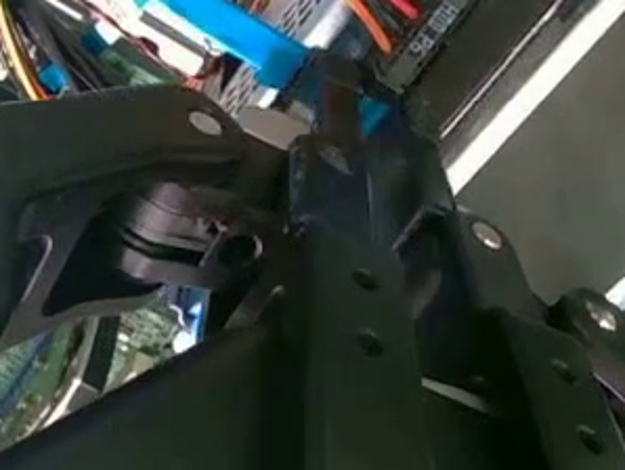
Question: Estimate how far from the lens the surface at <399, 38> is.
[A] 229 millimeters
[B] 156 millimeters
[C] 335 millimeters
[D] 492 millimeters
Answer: [B] 156 millimeters

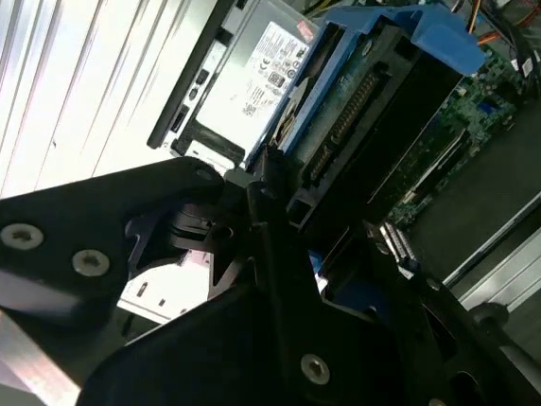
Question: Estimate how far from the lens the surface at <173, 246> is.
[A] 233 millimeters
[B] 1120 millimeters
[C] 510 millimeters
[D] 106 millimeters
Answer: [D] 106 millimeters

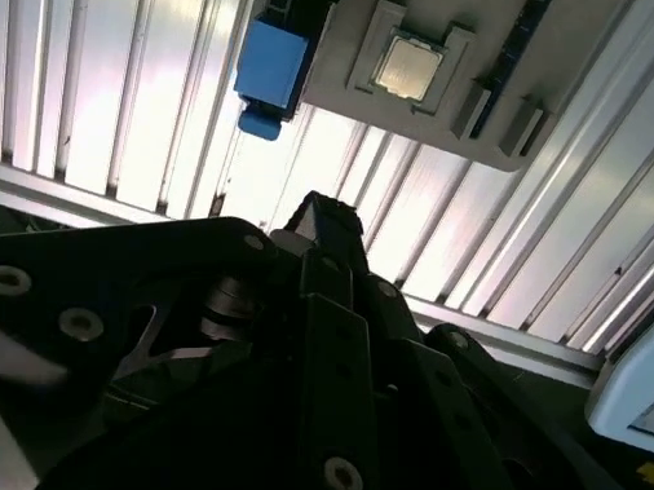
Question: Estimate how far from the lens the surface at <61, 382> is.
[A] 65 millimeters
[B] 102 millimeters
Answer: [A] 65 millimeters

